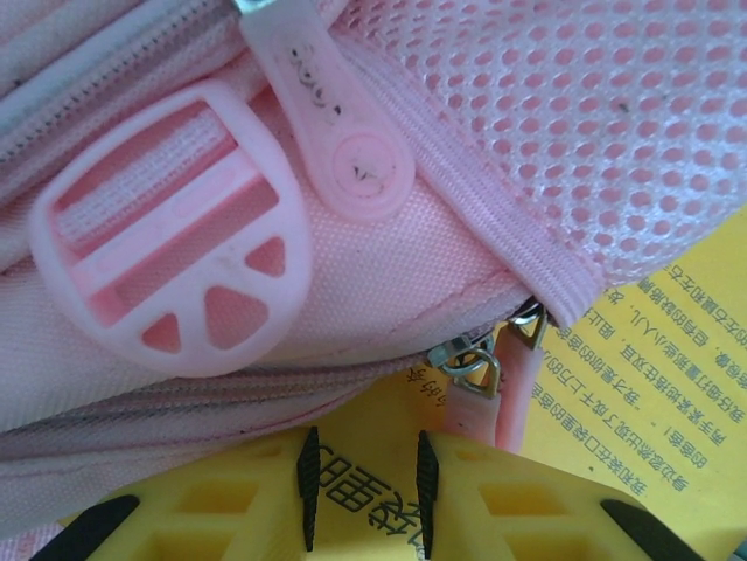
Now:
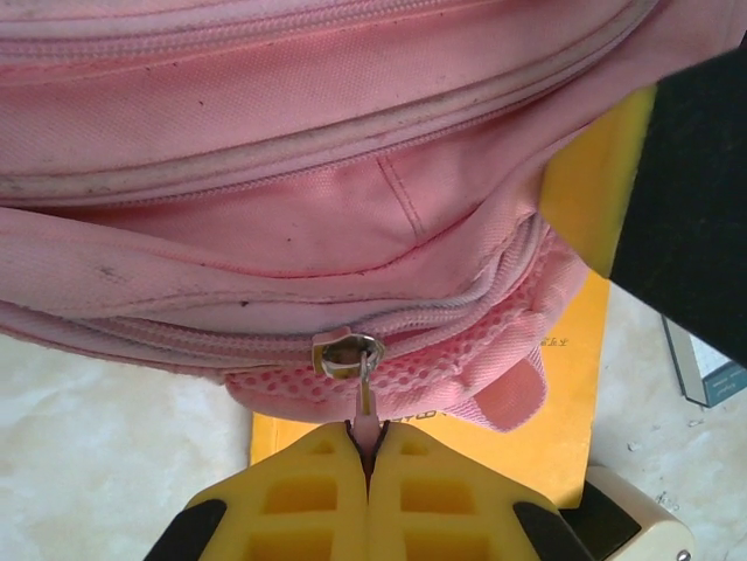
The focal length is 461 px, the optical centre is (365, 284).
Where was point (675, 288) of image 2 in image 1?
moved
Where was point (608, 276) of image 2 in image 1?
moved
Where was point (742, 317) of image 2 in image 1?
moved
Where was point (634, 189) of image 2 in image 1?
out of view
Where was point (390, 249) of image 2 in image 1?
out of view
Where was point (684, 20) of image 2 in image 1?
out of view
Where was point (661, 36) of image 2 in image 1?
out of view
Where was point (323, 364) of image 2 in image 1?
moved
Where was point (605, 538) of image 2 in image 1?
out of view
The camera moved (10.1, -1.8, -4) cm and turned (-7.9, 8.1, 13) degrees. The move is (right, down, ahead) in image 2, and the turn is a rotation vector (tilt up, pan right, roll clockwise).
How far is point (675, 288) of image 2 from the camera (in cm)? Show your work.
Same point in image 1: it moved, so can't triangulate
Estimated depth: about 7.6 cm
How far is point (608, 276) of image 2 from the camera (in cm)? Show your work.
Same point in image 1: it moved, so can't triangulate
Estimated depth: about 8.4 cm
